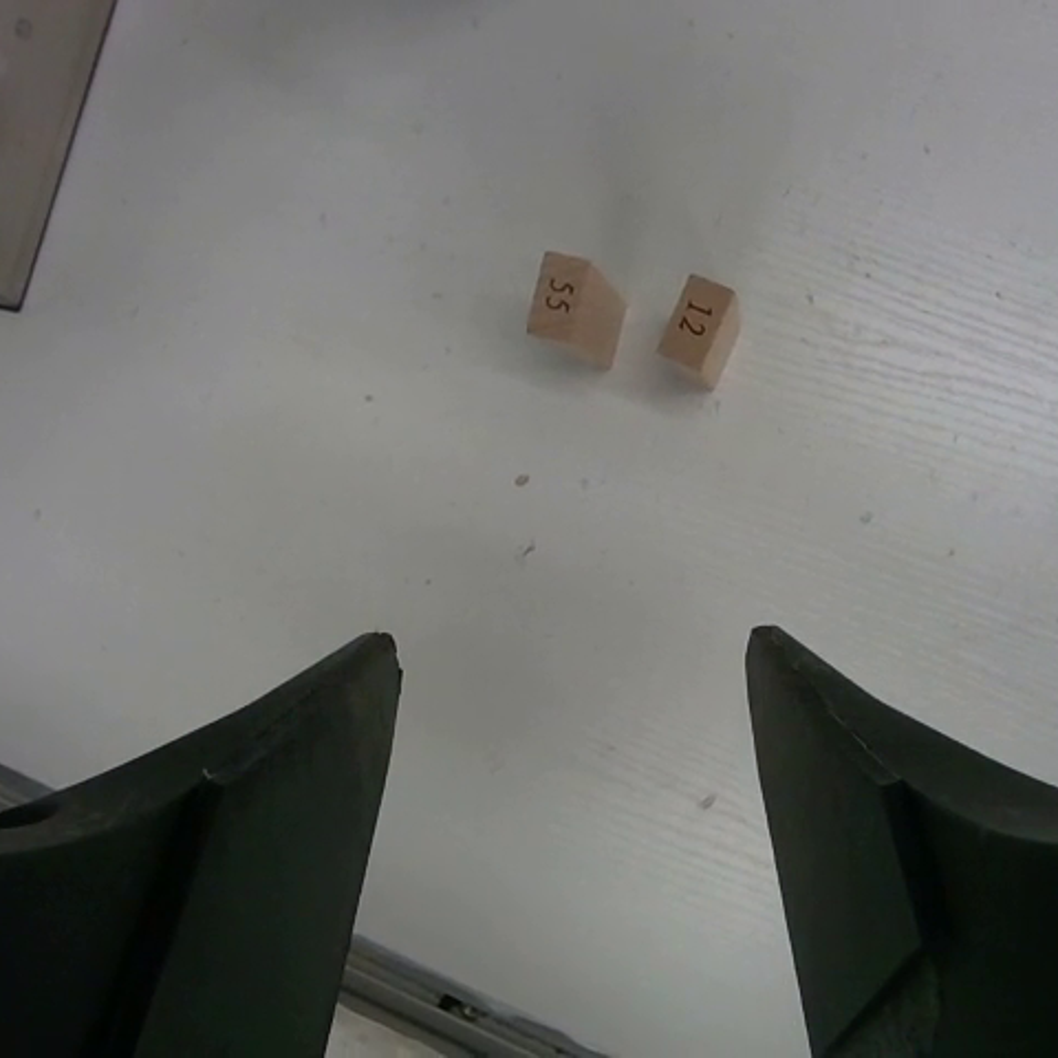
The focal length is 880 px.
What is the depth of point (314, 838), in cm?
10.6
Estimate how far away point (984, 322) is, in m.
0.305
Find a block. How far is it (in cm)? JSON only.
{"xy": [580, 309], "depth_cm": 25.5}
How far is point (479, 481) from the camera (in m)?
0.341
